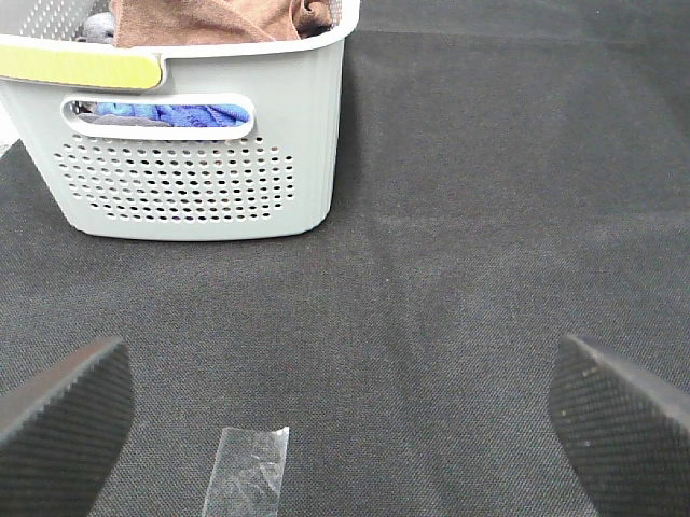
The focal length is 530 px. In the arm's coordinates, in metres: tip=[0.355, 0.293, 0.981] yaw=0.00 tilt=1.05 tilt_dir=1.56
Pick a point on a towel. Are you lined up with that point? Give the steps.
Towel: pixel (205, 18)
Where the gripper would land if lowered vertically: below the image
Error right in the image ≈ -0.115 m
Error up in the image ≈ 0.391 m
Image right, in the arm's axes = (cos(yaw), sin(yaw)) = (cos(0.00), sin(0.00)) = (1.000, 0.000)
Image up, in the arm's axes = (-sin(yaw), cos(yaw)) = (0.000, 1.000)
Move = error right × image right + error up × image up = -0.115 × (1.000, 0.000) + 0.391 × (0.000, 1.000) = (-0.115, 0.391) m
Target = tip + move = (0.355, 0.293) + (-0.115, 0.391) = (0.240, 0.684) m
Length of the move = √((-0.115)² + 0.391²) = 0.408 m
Lined up (within 0.02 m)? 0.408 ≥ 0.02, so no
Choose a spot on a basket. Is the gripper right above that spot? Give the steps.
Basket: pixel (194, 163)
Where the gripper would land if lowered vertically: below the image
Error right in the image ≈ -0.101 m
Error up in the image ≈ 0.233 m
Image right, in the arm's axes = (cos(yaw), sin(yaw)) = (cos(0.00), sin(0.00)) = (1.000, 0.000)
Image up, in the arm's axes = (-sin(yaw), cos(yaw)) = (0.000, 1.000)
Move = error right × image right + error up × image up = -0.101 × (1.000, 0.000) + 0.233 × (0.000, 1.000) = (-0.101, 0.233) m
Target = tip + move = (0.355, 0.293) + (-0.101, 0.233) = (0.254, 0.526) m
Length of the move = √((-0.101)² + 0.233²) = 0.254 m
Lined up (within 0.02 m)? 0.254 ≥ 0.02, so no
